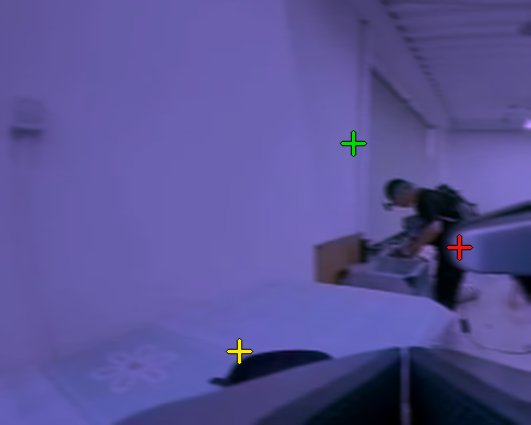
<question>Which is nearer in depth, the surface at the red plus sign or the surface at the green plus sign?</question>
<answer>surface at the red plus sign</answer>
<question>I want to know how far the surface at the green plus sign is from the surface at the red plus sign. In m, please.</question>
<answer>2.1</answer>
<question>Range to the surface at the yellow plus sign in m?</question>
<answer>0.6</answer>
